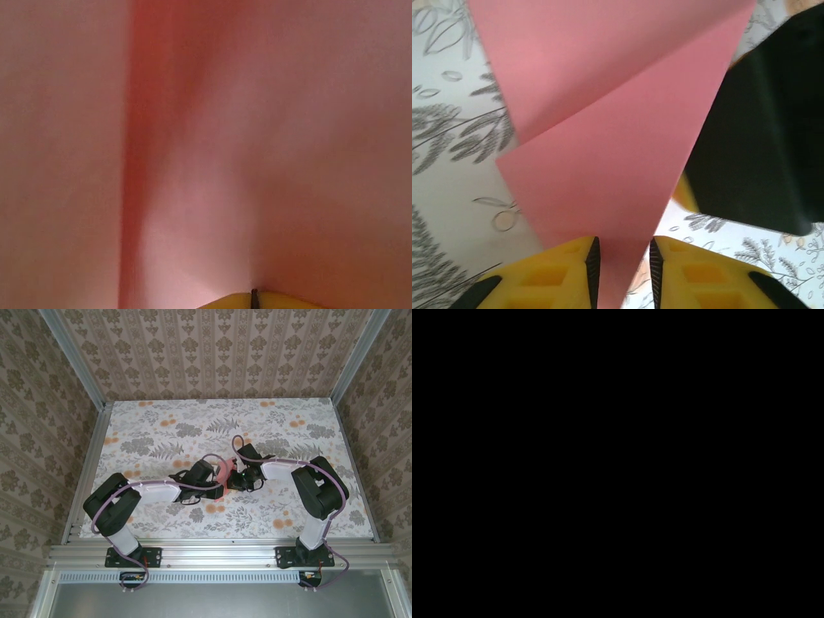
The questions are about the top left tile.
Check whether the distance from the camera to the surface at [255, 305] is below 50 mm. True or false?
false
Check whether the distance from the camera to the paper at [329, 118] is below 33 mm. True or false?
false
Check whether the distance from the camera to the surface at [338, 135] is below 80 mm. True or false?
true
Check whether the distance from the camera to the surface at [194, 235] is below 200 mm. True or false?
true
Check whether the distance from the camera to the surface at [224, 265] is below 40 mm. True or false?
false
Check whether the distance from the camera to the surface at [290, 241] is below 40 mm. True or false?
false
